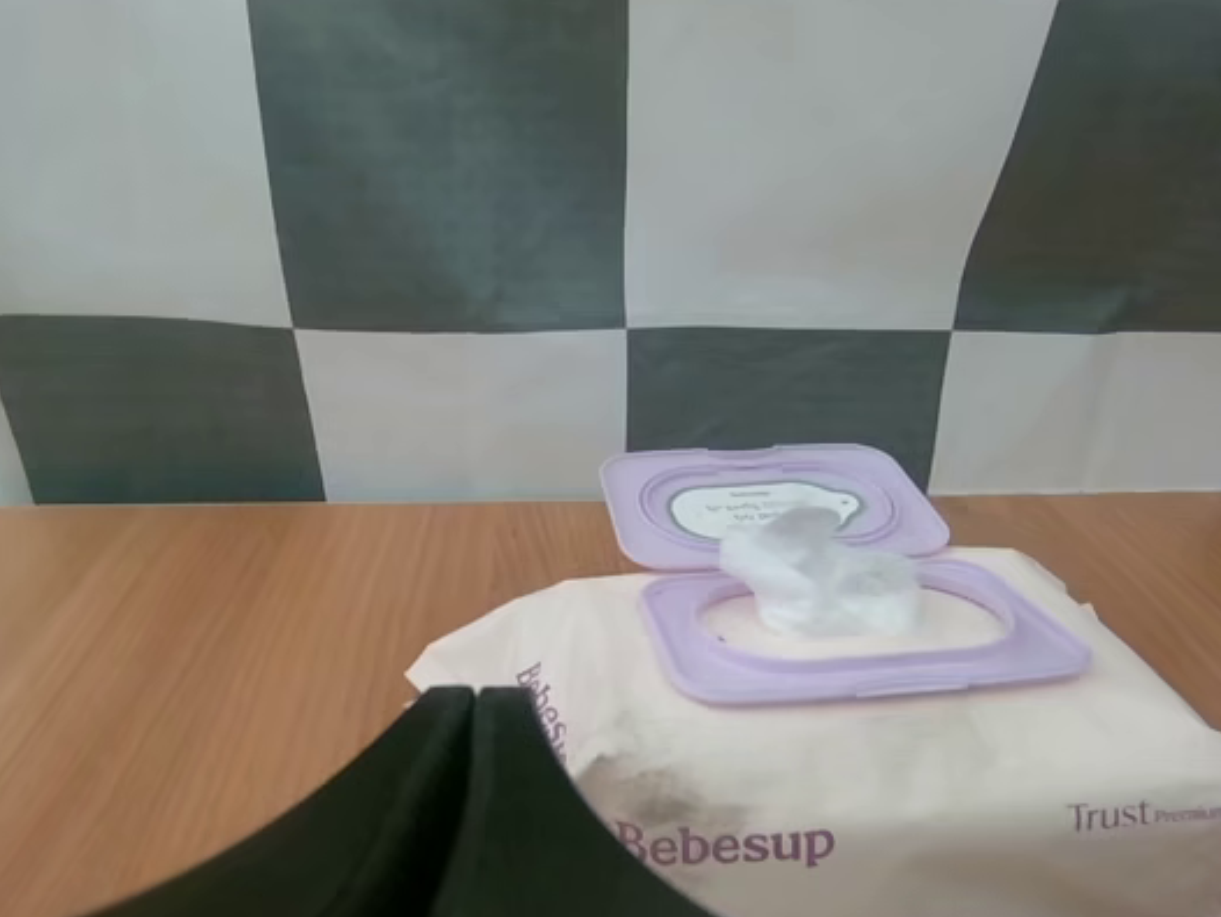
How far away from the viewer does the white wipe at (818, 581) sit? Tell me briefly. The camera is 246 millimetres from the white wipe at (818, 581).
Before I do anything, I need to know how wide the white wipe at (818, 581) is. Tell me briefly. Looks like 51 millimetres.
